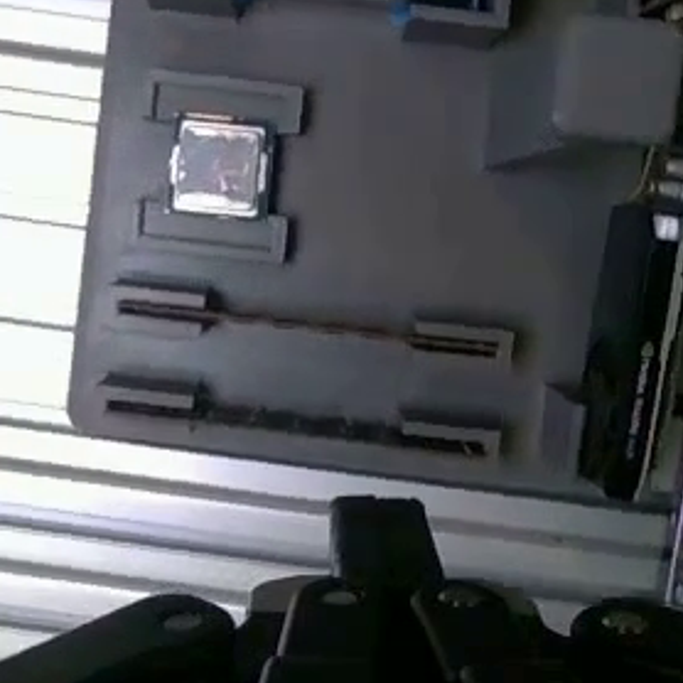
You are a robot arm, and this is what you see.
How far from the camera would you say the small square silver CPU chip is?
Approx. 34.6 cm.
Could a parallel gripper set to 7 cm close around the small square silver CPU chip?
Yes.
